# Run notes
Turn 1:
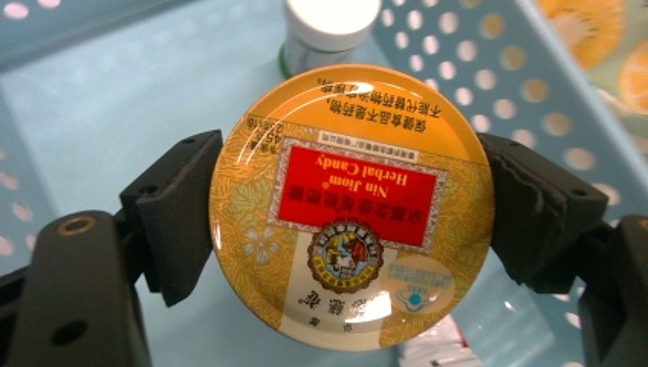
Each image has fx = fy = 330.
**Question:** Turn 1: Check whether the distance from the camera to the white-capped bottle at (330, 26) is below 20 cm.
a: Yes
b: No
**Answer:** a: Yes

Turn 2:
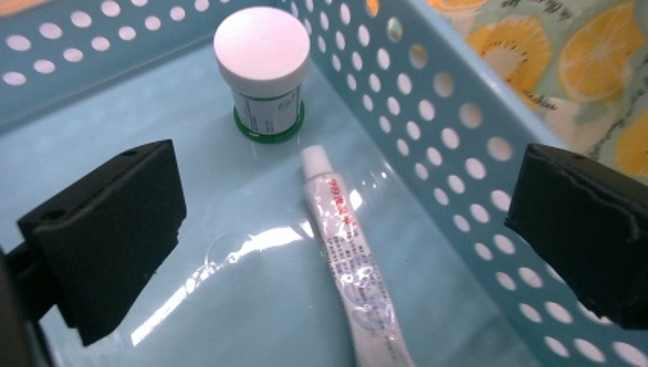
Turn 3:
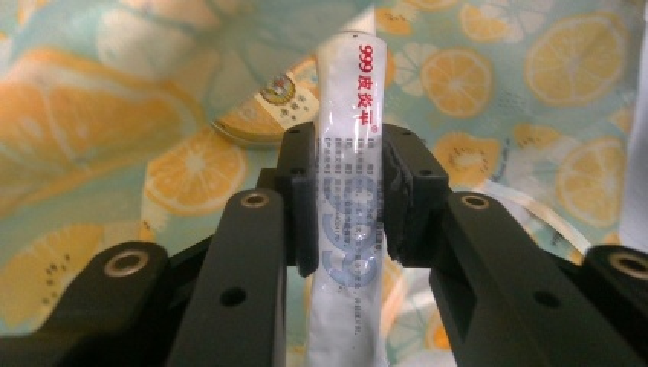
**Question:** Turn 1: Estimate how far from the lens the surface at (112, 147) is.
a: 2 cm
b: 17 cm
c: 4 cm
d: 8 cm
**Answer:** b: 17 cm

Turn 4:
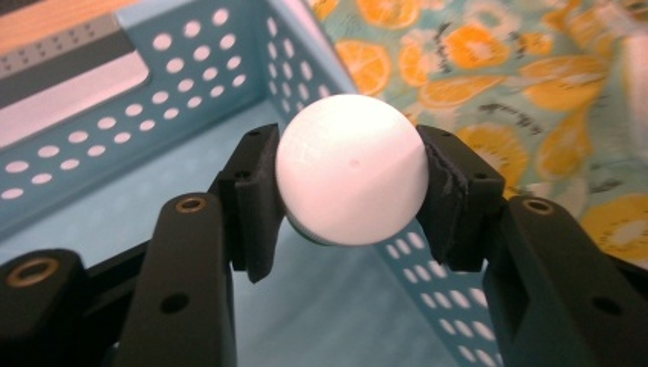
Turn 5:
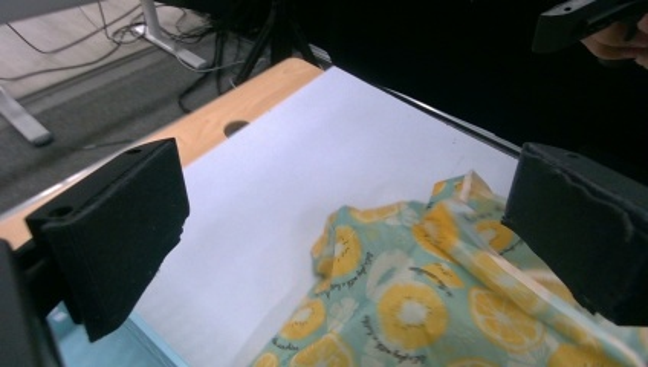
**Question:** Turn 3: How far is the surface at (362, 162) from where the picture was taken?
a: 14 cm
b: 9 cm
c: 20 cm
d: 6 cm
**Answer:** b: 9 cm

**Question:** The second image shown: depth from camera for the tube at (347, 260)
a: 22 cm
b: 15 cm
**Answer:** b: 15 cm

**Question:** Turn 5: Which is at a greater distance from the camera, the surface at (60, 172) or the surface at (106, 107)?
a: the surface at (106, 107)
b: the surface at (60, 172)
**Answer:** a: the surface at (106, 107)

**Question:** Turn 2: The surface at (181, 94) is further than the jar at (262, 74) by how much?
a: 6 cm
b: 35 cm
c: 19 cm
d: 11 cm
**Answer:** a: 6 cm

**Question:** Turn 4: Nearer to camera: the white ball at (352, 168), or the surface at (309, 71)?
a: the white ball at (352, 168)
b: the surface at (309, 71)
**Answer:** a: the white ball at (352, 168)

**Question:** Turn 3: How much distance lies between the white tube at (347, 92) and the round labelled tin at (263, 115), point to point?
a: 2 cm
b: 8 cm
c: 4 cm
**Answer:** b: 8 cm

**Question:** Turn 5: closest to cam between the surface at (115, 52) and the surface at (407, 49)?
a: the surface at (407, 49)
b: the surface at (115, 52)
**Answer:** a: the surface at (407, 49)

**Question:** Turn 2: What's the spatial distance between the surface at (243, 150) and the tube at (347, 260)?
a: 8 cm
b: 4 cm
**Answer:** a: 8 cm

